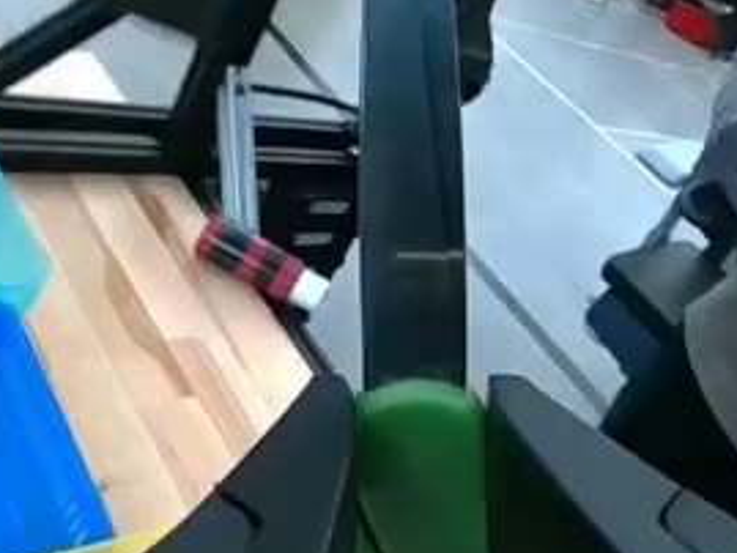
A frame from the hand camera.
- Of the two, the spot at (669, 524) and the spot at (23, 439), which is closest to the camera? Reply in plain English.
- Looks like the spot at (669, 524).
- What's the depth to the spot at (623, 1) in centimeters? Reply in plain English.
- About 520.2 cm.
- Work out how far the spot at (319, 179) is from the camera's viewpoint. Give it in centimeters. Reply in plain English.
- Roughly 82.7 cm from the viewpoint.
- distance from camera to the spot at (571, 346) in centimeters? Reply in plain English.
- Somewhere near 258.6 cm.
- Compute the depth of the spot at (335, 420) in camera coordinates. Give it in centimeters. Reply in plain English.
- Around 9.1 cm.
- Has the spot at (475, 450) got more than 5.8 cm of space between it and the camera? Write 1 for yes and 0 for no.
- 1
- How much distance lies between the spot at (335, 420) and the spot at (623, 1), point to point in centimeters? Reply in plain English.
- I get 556.7 cm.
